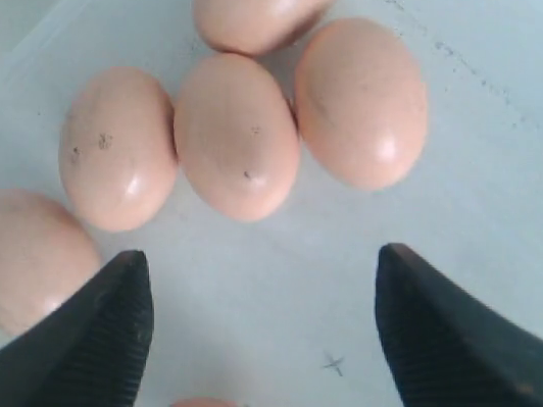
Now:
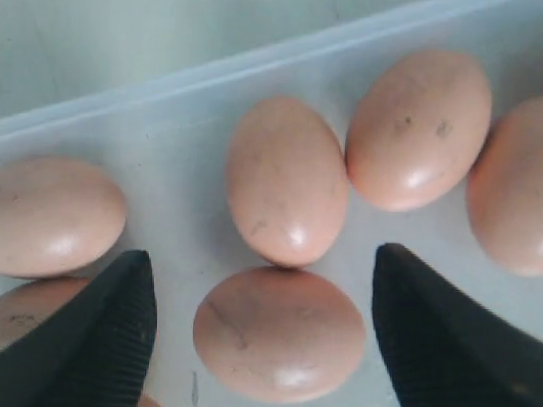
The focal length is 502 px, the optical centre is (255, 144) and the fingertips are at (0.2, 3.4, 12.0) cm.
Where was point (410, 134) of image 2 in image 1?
[83, 159]
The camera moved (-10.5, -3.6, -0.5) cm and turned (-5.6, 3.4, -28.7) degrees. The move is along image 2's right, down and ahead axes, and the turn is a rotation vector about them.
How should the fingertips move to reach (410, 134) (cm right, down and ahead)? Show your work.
In image 1: (83, 159)
Lens distortion: small
Without the rotation = (83, 159) rotated by (5.6, -3.4, 28.7) degrees = (75, 17)
Shift in x = 75 - 410 = -335 px
Pixels from centre = 75 - 255 = -180 px
Depth = (focal length * move right - pixels from centre * move ahead) / shift = (502 * (-10.5) - (-180) * (-0.5)) / (-335) = (-5271 - 90) / (-335) = -5361 / (-335) = 16.0 cm
Right of the camera = (x - centre x) * depth / focal length = (410 - 255) * 16.0 / 502 = 4.9 cm
Down from the camera = (y - centre y) * depth / focal length = (134 - 144) * 16.0 / 502 = -0.3 cm
Offset = (right, down, depth) - fingertips = (4.9, -0.3, 16.0) - (0.2, 3.4, 12.0) = (4.7, -3.7, 4.0) cm
Is that point where the fingertips would close? no
